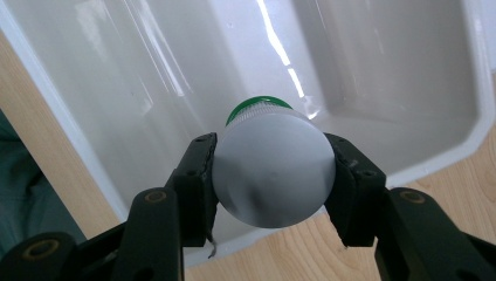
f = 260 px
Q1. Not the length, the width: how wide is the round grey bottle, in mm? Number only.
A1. 40

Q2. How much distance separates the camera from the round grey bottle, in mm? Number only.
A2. 83

